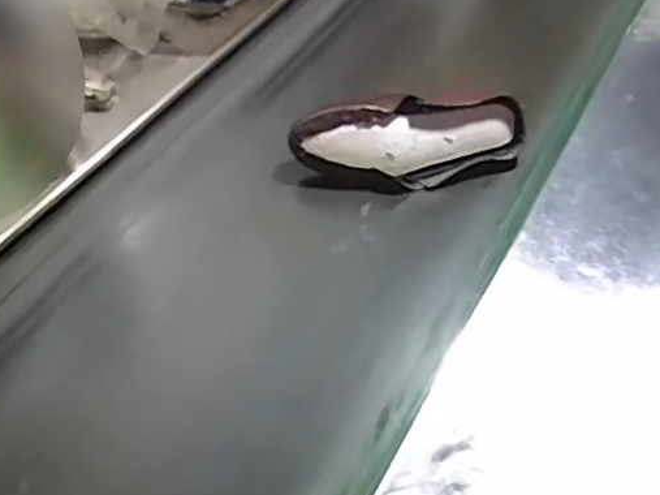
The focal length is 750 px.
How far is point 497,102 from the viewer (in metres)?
0.855

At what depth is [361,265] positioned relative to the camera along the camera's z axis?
791 mm

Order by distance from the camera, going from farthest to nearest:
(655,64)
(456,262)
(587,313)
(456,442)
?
1. (655,64)
2. (456,262)
3. (587,313)
4. (456,442)

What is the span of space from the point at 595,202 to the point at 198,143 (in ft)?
1.636

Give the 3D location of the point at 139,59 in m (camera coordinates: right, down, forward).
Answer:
(-0.240, -0.241, 0.967)

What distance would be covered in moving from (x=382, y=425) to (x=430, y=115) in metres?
0.360

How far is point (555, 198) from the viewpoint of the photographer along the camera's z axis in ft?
2.597

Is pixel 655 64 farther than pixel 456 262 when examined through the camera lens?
Yes

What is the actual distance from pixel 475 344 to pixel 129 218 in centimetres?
45.1

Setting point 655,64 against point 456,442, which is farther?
point 655,64

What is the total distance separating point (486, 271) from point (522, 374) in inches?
6.40

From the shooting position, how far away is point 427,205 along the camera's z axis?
33.69 inches

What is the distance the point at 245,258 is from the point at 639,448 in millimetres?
440

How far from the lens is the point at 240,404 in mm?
689

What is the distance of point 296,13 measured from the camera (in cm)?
109.1

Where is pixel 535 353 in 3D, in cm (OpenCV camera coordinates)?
(19.1, 9.8, 68.6)

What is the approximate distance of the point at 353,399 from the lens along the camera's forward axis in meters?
0.688

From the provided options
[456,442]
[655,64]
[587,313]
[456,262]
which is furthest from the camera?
[655,64]

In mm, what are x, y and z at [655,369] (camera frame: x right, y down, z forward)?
(301, 112, 677)

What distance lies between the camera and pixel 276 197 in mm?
888

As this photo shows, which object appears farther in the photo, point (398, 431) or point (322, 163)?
point (322, 163)

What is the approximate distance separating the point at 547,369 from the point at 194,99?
0.592 m

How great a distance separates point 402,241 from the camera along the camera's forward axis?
0.819 meters
